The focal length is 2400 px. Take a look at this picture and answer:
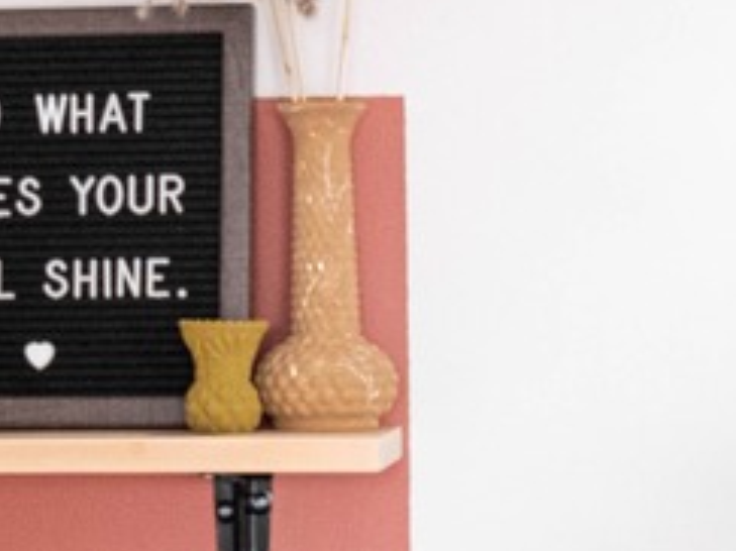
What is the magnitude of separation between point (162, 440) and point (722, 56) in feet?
1.74

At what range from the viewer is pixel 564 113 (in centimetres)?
188

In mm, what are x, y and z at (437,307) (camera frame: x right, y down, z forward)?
(55, 25, 1889)

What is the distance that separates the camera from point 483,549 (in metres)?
1.88

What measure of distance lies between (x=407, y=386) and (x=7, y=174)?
1.17 feet

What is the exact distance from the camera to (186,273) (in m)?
1.87

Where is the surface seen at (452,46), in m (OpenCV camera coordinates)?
(0.07, -0.18, 1.89)

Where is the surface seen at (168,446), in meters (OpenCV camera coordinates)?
(-0.14, 0.12, 1.72)

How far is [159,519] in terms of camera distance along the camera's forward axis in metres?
1.91

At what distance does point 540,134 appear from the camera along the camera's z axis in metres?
1.88

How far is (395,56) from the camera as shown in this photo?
1895 millimetres

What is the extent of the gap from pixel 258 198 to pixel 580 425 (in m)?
0.31

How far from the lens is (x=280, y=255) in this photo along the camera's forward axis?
1.90m

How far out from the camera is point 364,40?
190 centimetres

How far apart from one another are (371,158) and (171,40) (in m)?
0.18

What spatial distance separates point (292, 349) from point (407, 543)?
199 millimetres

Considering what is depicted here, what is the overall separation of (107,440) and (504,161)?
0.39 meters

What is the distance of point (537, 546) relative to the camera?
74.0 inches
